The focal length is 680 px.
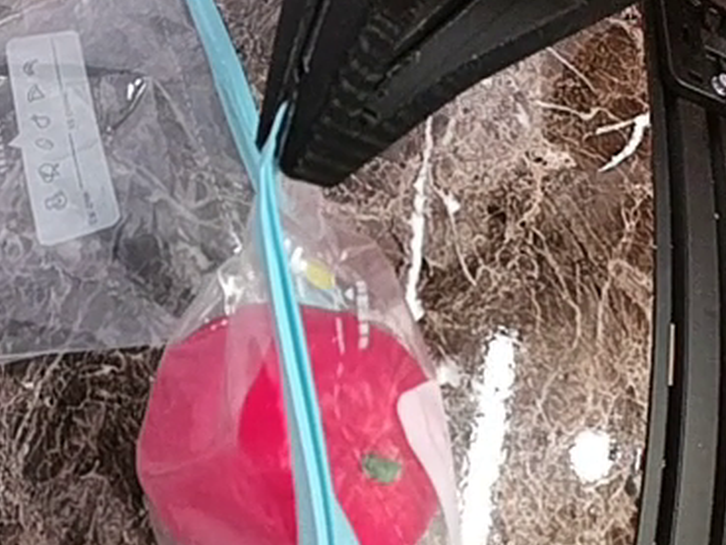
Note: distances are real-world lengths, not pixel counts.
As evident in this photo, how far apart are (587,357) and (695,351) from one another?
0.060m

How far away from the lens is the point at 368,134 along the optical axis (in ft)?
0.380

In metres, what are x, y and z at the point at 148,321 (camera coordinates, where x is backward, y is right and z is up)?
(-0.239, -0.078, -0.018)

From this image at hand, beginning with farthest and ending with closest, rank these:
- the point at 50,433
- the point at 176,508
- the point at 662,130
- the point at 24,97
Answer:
the point at 662,130 → the point at 24,97 → the point at 50,433 → the point at 176,508

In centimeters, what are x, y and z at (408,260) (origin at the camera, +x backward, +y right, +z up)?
(-27.0, 1.8, 0.5)

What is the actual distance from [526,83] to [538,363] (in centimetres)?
14.3

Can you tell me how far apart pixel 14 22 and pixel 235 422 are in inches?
9.80

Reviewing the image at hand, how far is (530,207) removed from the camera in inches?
11.53

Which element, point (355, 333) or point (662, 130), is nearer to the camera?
point (355, 333)

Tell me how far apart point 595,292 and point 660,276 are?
0.039 metres

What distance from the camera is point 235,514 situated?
0.139 metres

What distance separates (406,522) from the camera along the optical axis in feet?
0.474

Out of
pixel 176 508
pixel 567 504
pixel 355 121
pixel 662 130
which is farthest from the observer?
pixel 662 130

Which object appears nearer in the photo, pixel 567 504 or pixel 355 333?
pixel 355 333

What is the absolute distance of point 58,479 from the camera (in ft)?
0.689

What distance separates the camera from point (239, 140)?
10.80 inches

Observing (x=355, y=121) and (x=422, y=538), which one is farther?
(x=422, y=538)

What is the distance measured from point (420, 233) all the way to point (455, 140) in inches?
2.06

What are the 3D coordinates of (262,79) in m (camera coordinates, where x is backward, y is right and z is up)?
(-0.292, -0.044, 0.086)

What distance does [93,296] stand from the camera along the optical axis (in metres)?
0.238

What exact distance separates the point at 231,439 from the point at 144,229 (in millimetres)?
137

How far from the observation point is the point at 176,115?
10.86 inches

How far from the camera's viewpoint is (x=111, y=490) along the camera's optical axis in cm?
21.3
